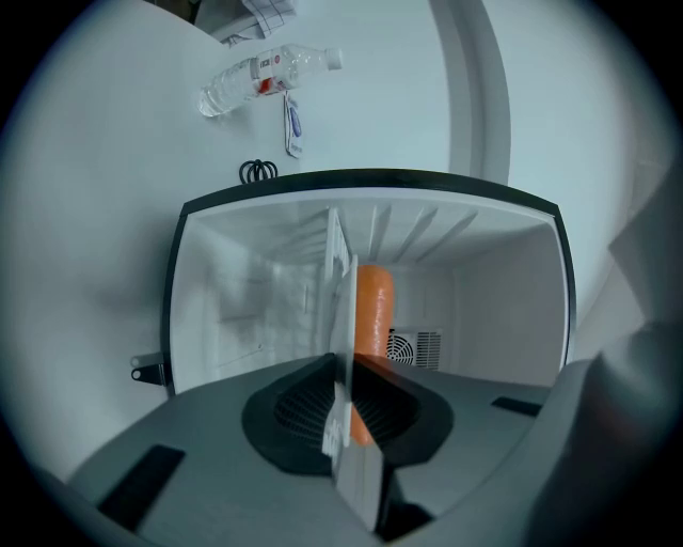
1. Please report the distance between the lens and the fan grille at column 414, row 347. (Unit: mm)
The camera is 280mm from the fan grille at column 414, row 347.
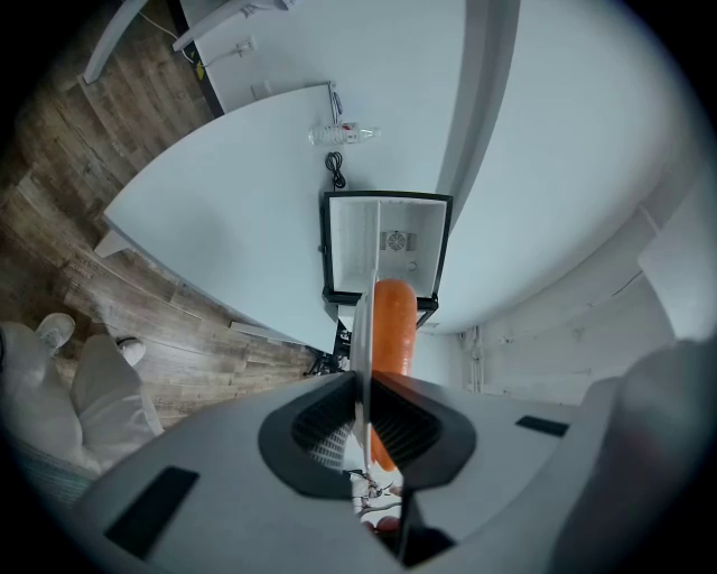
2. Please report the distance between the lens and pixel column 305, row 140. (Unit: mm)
The camera is 421mm from pixel column 305, row 140.
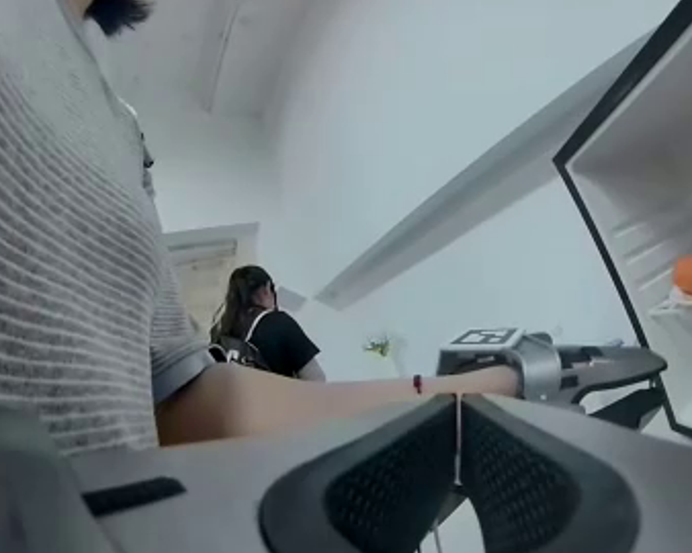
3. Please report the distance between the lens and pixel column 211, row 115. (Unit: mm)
The camera is 2579mm from pixel column 211, row 115.
